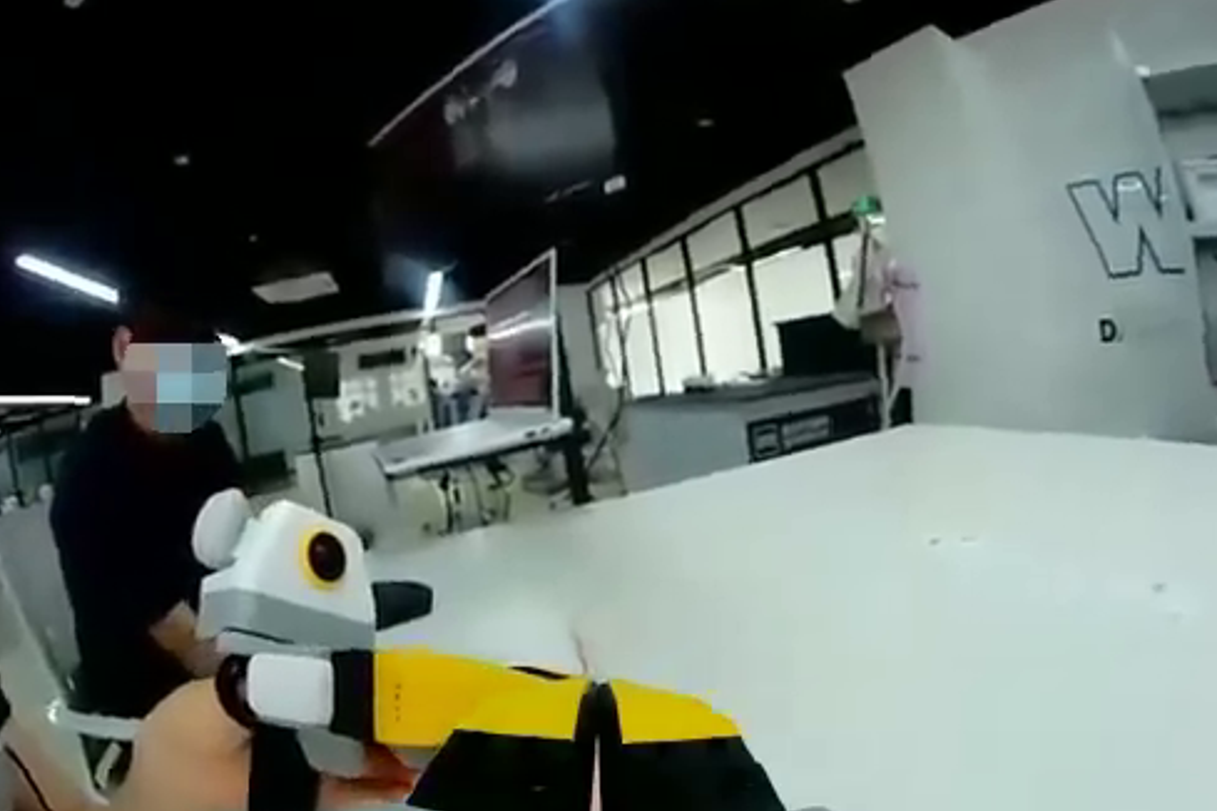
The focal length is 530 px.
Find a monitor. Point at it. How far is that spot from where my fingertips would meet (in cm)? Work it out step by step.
Where the fingertips would meet: pixel (625, 654), depth ≈ 12.8 cm
Monitor: pixel (521, 309), depth ≈ 82.4 cm
Ahead = object depth - fingertip depth = 82.4 - 12.8 = 69.6 cm
Right of the fingertips ≈ -10.9 cm
Down from the fingertips ≈ -26.4 cm
Total distance = sqrt(ahead^2 + right^2 + down^2) = sqrt(69.6^2 + (-10.9)^2 + (-26.4)^2) = 75.2 cm
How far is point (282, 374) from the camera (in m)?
4.89
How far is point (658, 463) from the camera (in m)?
3.22
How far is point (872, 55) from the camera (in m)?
2.36
